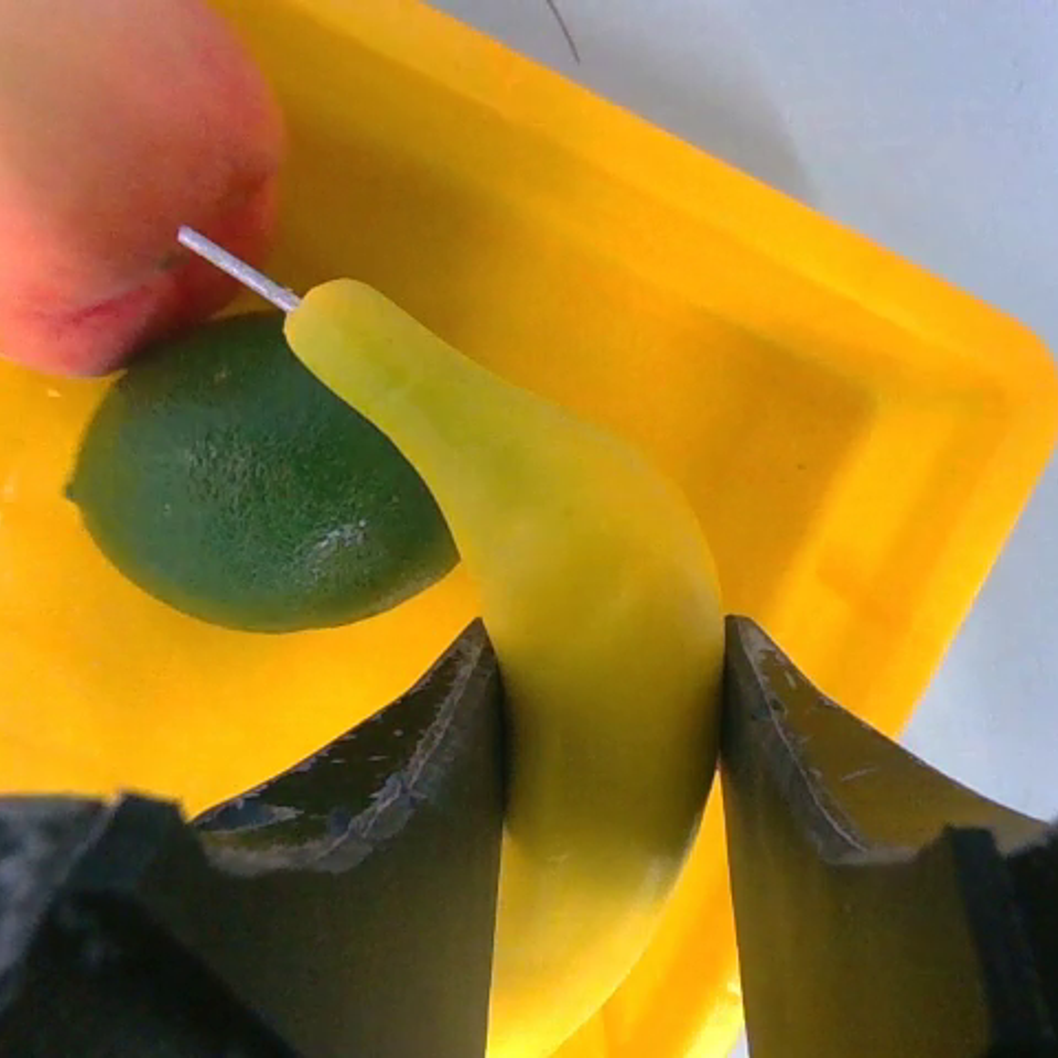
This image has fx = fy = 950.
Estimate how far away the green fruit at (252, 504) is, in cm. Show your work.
Real size ≈ 6.5 cm
Edge pixels: (133, 366), (354, 621)
Size in the image = √((354 - 133)² + (621 - 366)²) = 337 px
Depth = focal length × real size / size in the image = 950 × 6.5 / 337 = 18.3 cm
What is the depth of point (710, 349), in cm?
23.3
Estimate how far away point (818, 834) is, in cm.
7.2
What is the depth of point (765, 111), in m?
0.230
